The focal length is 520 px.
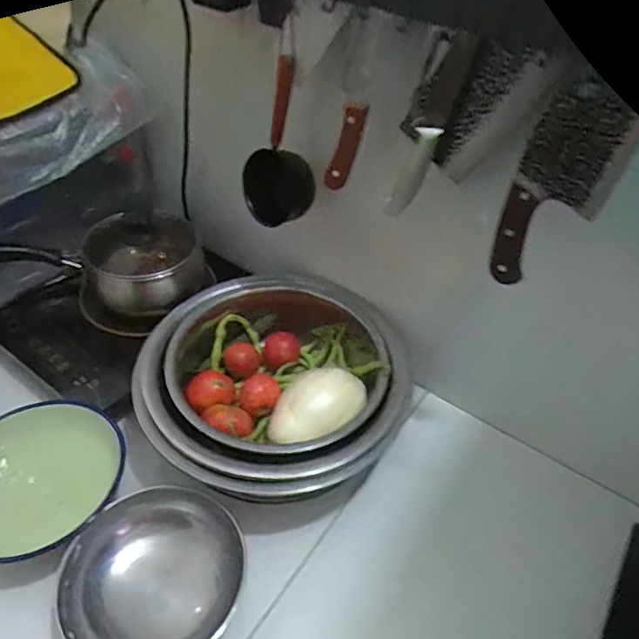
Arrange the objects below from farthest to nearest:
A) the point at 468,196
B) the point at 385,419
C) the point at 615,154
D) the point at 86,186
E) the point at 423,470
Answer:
the point at 86,186
the point at 423,470
the point at 385,419
the point at 468,196
the point at 615,154

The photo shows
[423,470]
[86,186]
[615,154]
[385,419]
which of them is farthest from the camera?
[86,186]

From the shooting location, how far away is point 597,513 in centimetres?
68.4

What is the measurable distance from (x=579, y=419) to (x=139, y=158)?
0.79 m

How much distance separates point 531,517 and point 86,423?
1.956ft

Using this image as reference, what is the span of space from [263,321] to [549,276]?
425mm

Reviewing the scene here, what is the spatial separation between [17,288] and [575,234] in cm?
83.9

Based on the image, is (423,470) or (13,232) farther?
(13,232)

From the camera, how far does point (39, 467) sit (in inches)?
26.16

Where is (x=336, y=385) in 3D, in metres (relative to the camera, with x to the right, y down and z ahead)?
(0.022, 0.087, 0.681)

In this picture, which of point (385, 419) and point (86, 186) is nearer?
point (385, 419)

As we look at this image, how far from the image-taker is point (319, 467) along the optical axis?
0.59 m

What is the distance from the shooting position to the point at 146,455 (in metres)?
0.78

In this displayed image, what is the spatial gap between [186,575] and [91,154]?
0.59 metres

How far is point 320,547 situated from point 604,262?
1.671ft

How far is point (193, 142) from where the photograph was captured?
2.553ft

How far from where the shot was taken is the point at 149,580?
56.8 centimetres

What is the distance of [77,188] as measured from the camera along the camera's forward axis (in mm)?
810

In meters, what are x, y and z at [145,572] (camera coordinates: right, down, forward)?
(-0.190, 0.276, 0.573)

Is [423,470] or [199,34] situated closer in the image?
[199,34]

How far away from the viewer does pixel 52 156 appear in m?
0.76

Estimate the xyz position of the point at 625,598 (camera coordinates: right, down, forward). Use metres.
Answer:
(0.295, 0.269, 0.507)

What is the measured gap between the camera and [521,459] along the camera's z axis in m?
0.70
